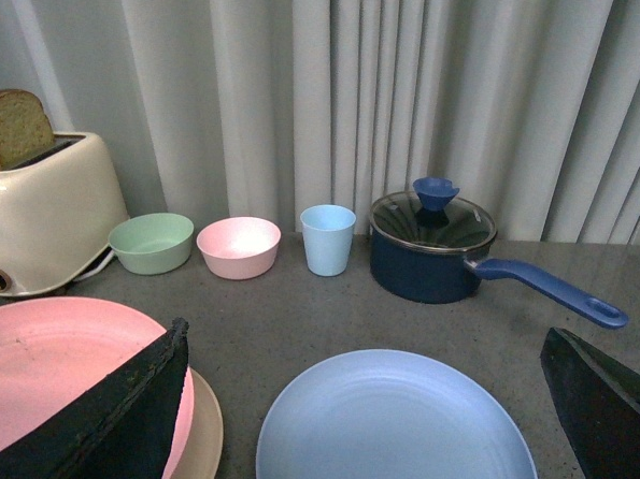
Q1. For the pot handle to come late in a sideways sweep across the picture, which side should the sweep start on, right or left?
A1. Left

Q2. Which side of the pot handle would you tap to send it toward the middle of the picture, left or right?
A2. Right

